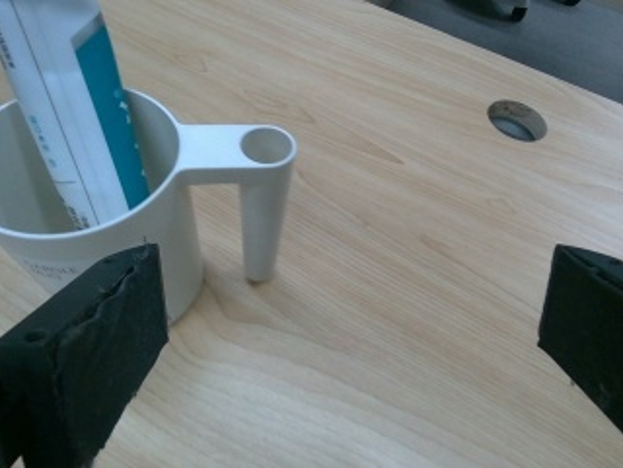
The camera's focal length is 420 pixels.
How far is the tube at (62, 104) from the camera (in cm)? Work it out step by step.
Actual size ≈ 3.5 cm
Endpoints: (26, 117), (122, 85)
Size in the image = √((122 - 26)² + (117 - 85)²) = 101 px
Distance = focal length · actual size / size in the image = 420 · 3.5 / 101 = 14.6 cm
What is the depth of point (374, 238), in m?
0.260
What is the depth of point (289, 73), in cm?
34.3
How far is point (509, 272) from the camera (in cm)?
25.8
